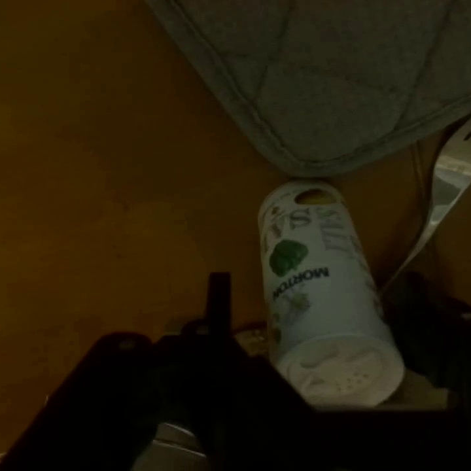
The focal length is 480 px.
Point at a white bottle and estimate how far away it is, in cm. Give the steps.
Location: (320, 295)
Endpoints: (267, 317), (372, 279)
Span in pixels = sqrt((372 - 267)^2 + (317 - 279)^2) = 112 px
Actual span ≈ 3.9 cm
Depth = focal length * actual span / span in pixels = 480 * 3.9 / 112 = 16.7 cm
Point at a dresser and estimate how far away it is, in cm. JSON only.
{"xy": [23, 195], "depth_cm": 21.6}
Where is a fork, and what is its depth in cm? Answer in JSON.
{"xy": [452, 175], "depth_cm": 21.2}
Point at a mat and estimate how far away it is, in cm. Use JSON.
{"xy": [357, 84], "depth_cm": 18.5}
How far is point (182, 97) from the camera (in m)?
0.190
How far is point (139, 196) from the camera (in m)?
0.217
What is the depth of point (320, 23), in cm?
17.1
